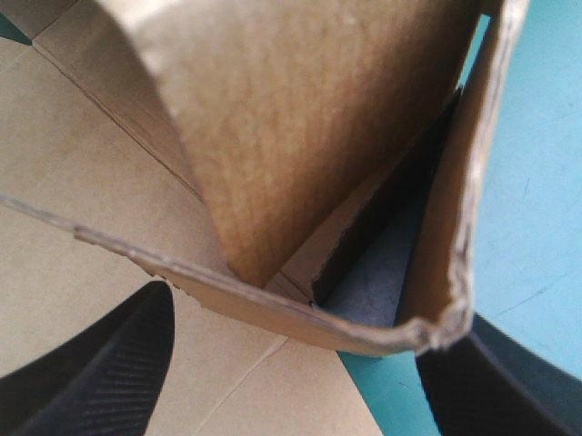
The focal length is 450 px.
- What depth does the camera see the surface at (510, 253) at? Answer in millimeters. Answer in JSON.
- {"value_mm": 231}
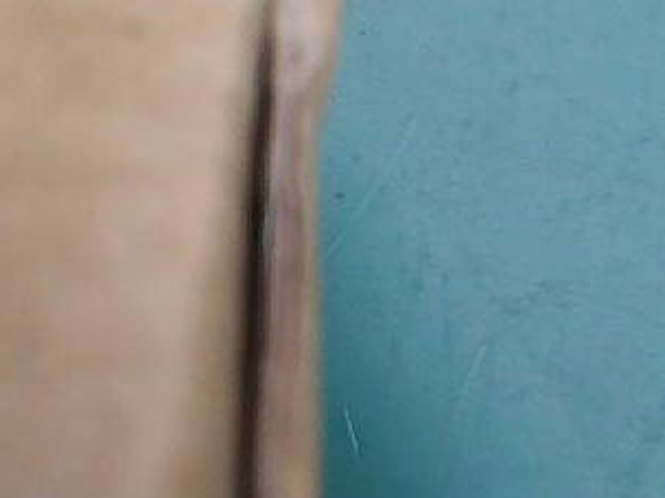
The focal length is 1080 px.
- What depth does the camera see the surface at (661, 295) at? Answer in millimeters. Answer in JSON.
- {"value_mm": 258}
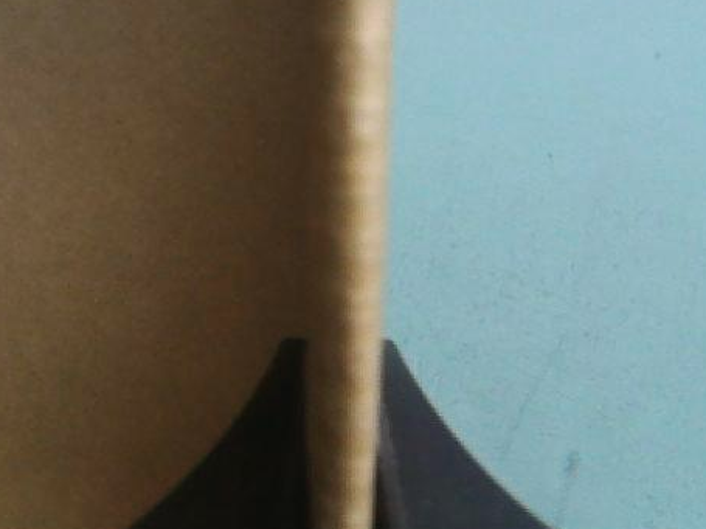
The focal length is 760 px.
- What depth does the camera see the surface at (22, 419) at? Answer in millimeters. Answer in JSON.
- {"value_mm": 182}
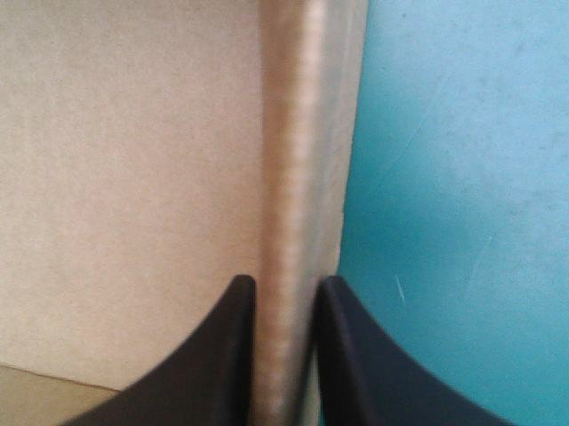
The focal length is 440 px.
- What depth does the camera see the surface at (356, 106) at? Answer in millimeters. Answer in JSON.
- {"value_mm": 150}
